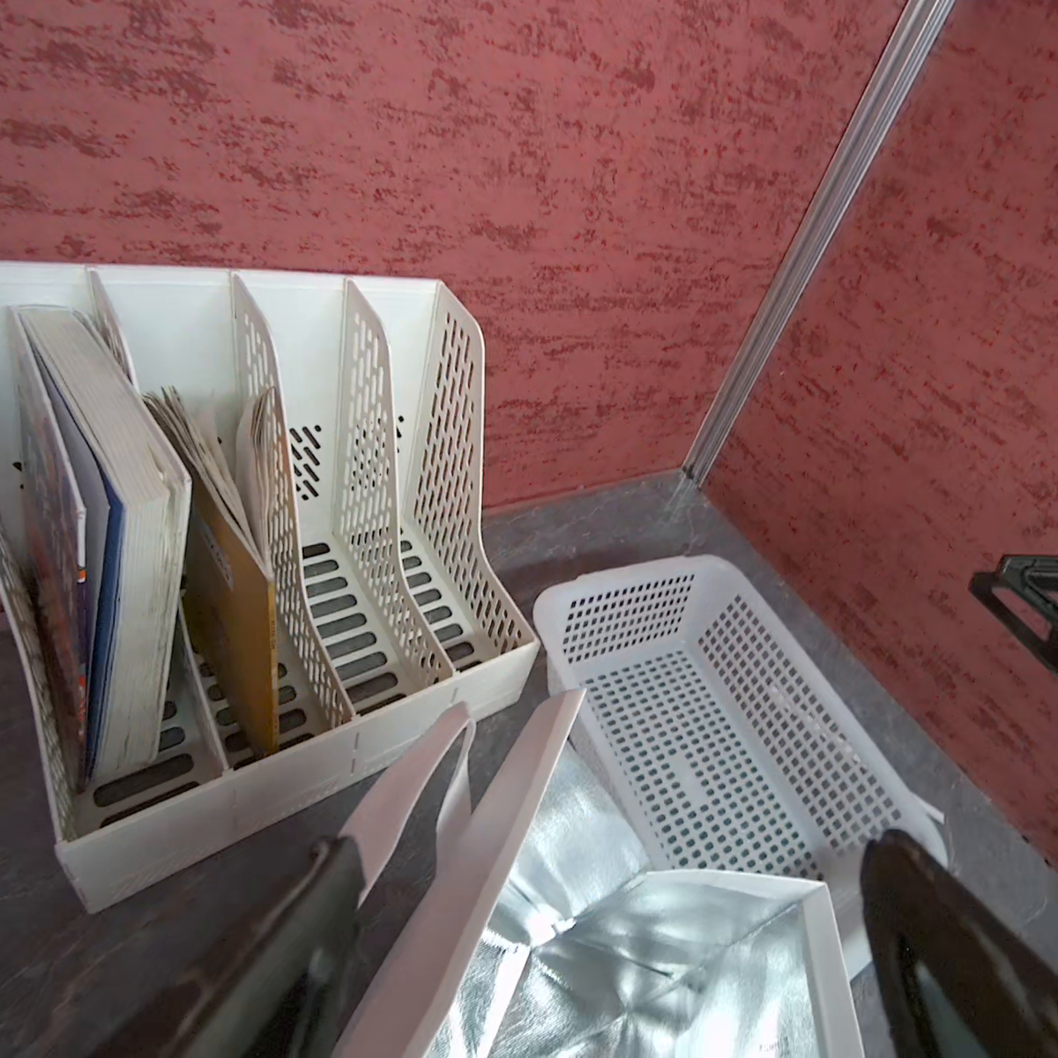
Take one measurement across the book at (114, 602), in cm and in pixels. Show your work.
Actual size ≈ 27.9 cm
Opposite edges: (96, 332), (127, 773)
Size in pixels = sqrt((127 - 96)^2 + (773 - 332)^2) = 442 px
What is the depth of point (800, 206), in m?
0.771
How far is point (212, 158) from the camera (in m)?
0.382
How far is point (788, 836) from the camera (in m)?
0.577
